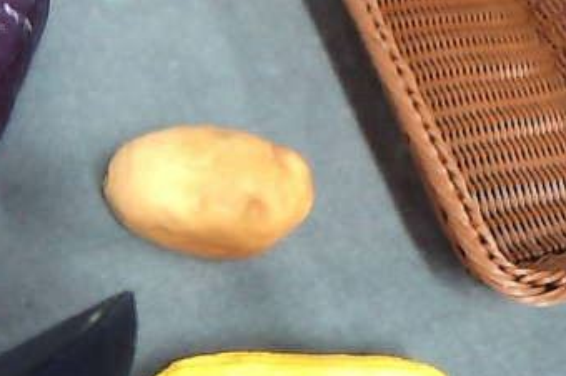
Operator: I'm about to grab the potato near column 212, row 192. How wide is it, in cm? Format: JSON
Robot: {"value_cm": 5.9}
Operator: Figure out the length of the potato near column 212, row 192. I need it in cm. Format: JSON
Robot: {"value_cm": 9.1}
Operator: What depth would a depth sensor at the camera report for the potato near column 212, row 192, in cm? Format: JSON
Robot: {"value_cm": 33.0}
